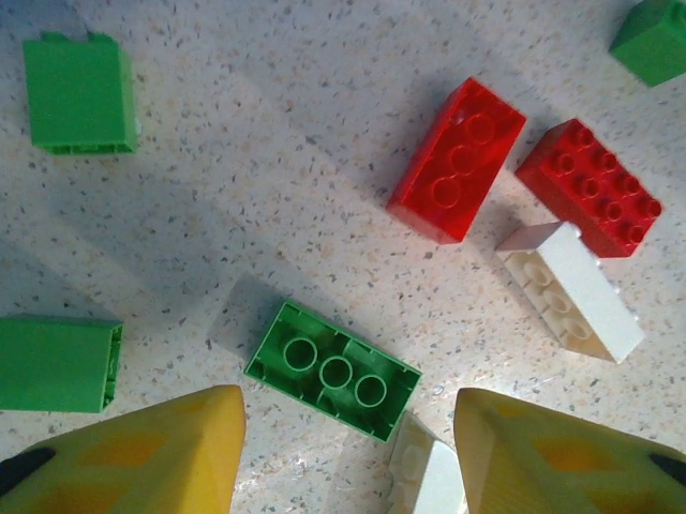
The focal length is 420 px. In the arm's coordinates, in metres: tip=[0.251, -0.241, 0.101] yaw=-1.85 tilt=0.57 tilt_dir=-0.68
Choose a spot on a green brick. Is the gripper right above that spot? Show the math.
Green brick: pixel (332, 369)
Where the gripper would land: (305, 353)
Gap right in the picture ≈ 0.012 m
Gap up in the picture ≈ -0.008 m
Picture right, in the arm's axes = (cos(yaw), sin(yaw)) = (cos(-1.85), sin(-1.85)) = (-0.276, -0.961)
Picture up, in the arm's axes = (-sin(yaw), cos(yaw)) = (0.961, -0.276)
Move = gap right · picture right + gap up · picture up = 0.012 · (-0.276, -0.961) + (-0.008) · (0.961, -0.276) = (-0.011, -0.009) m
Goal = tip + move = (0.251, -0.241) + (-0.011, -0.009) = (0.240, -0.250) m
Length of the move = √((-0.011)² + (-0.009)²) = 0.014 m
Lined up (within 0.02 m)? 0.014 < 0.02, so yes
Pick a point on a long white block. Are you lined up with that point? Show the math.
Long white block: pixel (575, 290)
Where the gripper would land: (305, 353)
Gap right in the picture ≈ 0.111 m
Gap up in the picture ≈ 0.024 m
Picture right, in the arm's axes = (cos(yaw), sin(yaw)) = (cos(-1.85), sin(-1.85)) = (-0.276, -0.961)
Picture up, in the arm's axes = (-sin(yaw), cos(yaw)) = (0.961, -0.276)
Move = gap right · picture right + gap up · picture up = 0.111 · (-0.276, -0.961) + 0.024 · (0.961, -0.276) = (-0.008, -0.113) m
Goal = tip + move = (0.251, -0.241) + (-0.008, -0.113) = (0.243, -0.354) m
Length of the move = √((-0.008)² + (-0.113)²) = 0.113 m
Lined up (within 0.02 m)? 0.113 ≥ 0.02, so no
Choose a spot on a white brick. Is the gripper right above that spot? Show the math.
White brick: pixel (428, 471)
Where the gripper would land: (305, 353)
Gap right in the picture ≈ 0.045 m
Gap up in the picture ≈ -0.044 m
Picture right, in the arm's axes = (cos(yaw), sin(yaw)) = (cos(-1.85), sin(-1.85)) = (-0.276, -0.961)
Picture up, in the arm's axes = (-sin(yaw), cos(yaw)) = (0.961, -0.276)
Move = gap right · picture right + gap up · picture up = 0.045 · (-0.276, -0.961) + (-0.044) · (0.961, -0.276) = (-0.055, -0.031) m
Goal = tip + move = (0.251, -0.241) + (-0.055, -0.031) = (0.196, -0.272) m
Length of the move = √((-0.055)² + (-0.031)²) = 0.063 m
Lined up (within 0.02 m)? 0.063 ≥ 0.02, so no
